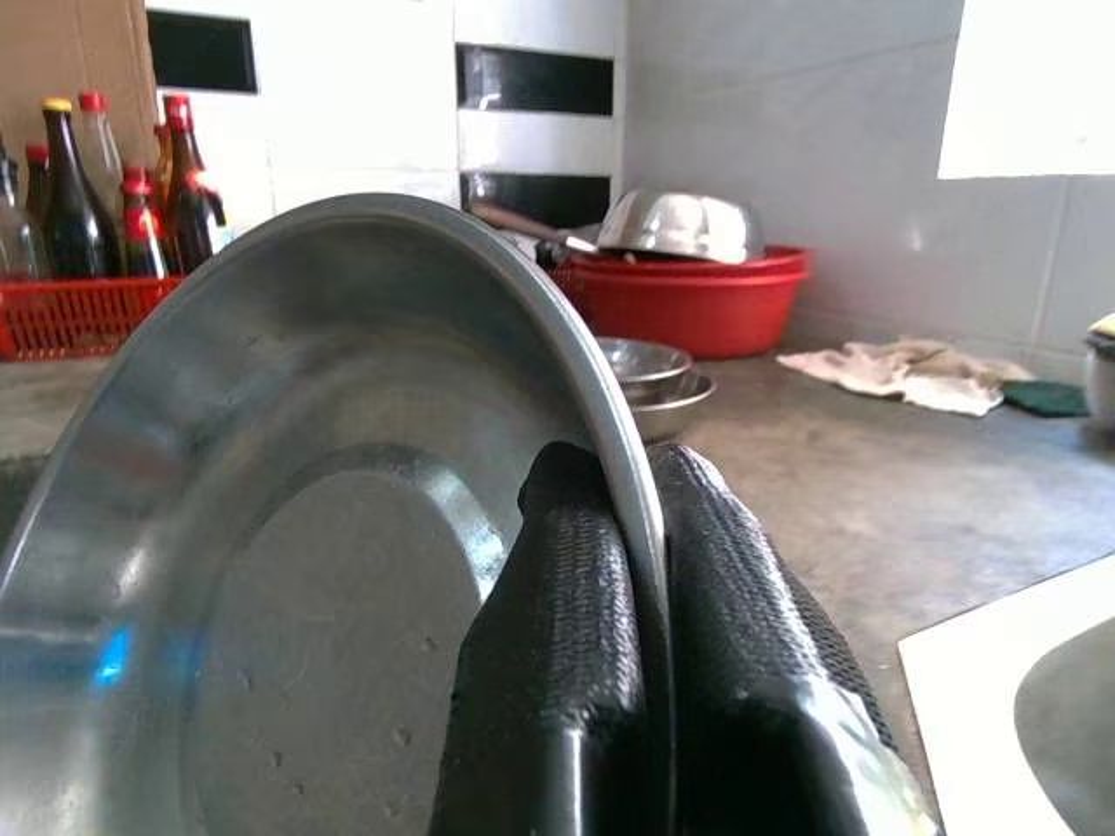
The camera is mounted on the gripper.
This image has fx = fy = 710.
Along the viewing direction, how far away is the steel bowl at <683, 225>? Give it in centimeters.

79.9 cm or so.

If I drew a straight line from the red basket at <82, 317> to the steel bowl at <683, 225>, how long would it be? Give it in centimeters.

I'd say 66.9 cm.

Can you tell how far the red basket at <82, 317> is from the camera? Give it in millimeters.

Somewhere near 771 mm.

